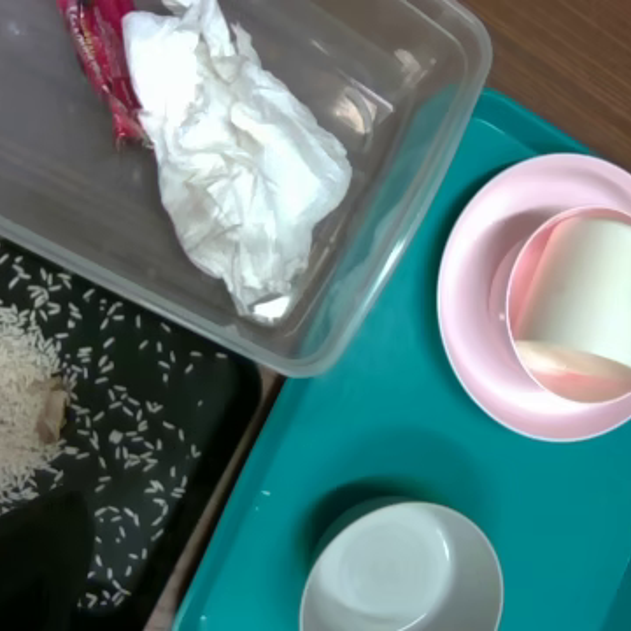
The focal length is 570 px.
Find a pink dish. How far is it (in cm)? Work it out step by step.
Pixel: (558, 183)
Edges: (562, 155), (562, 440)
Apparent span = 440 − 155 = 285 px
True span ≈ 18.8 cm
Distance = focal length × true span / apparent span = 570 × 18.8 / 285 = 37.6 cm
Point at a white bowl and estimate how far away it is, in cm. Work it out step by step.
Pixel: (405, 575)
Edges: (314, 566), (498, 566)
Apparent span = 498 − 314 = 184 px
True span ≈ 11.5 cm
Distance = focal length × true span / apparent span = 570 × 11.5 / 184 = 35.6 cm
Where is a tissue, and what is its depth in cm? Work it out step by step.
Pixel: (253, 165)
Edges: (162, 201), (289, 93)
Apparent span = √((289 − 162)² + (201 − 93)²) = 167 px
True span ≈ 8.6 cm
Distance = focal length × true span / apparent span = 570 × 8.6 / 167 = 29.4 cm
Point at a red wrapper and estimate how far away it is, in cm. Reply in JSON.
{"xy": [106, 63], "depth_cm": 27.8}
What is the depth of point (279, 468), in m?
0.347
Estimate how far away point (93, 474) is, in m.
0.317
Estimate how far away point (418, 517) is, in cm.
36.4
